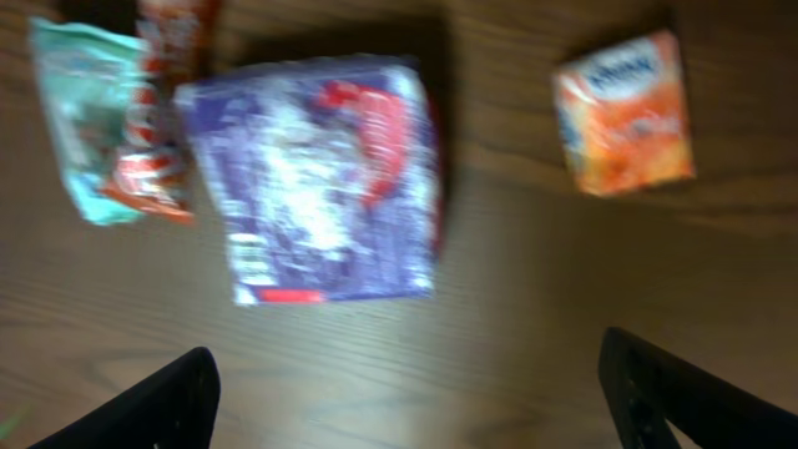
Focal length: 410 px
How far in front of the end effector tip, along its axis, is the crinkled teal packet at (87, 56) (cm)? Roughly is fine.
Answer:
The remaining forward travel before the fingers are even with the crinkled teal packet is 15 centimetres.
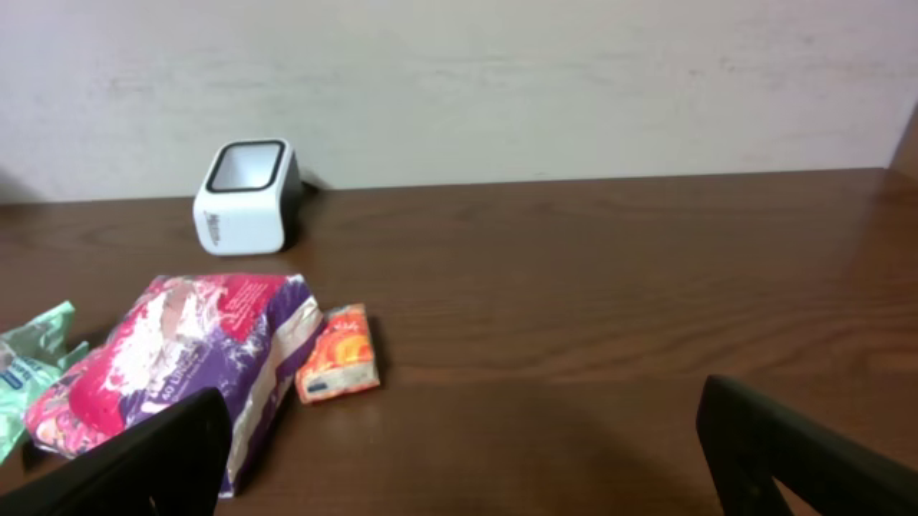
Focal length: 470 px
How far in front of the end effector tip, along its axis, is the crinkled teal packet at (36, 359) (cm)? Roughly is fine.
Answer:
The remaining forward travel before the fingers are even with the crinkled teal packet at (36, 359) is 16 centimetres.
